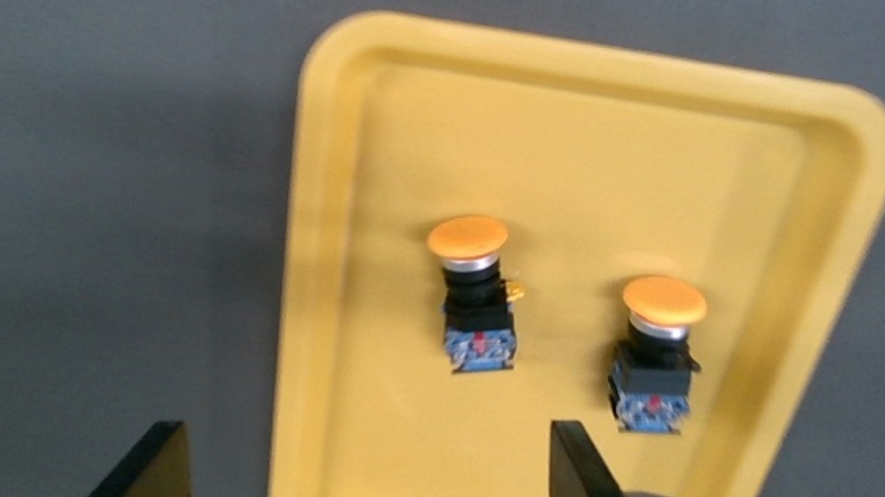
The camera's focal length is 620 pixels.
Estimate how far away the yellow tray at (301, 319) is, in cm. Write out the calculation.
Physical size ~ 26.9 cm
Edges: (283, 283), (811, 369)
Size in the image = sqrt((811 - 283)**2 + (369 - 283)**2) = 535 px
Distance = focal length * physical size / size in the image = 620 * 26.9 / 535 = 31.2 cm
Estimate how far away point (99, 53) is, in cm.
31.5
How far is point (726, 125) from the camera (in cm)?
29.3
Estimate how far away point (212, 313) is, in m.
0.359
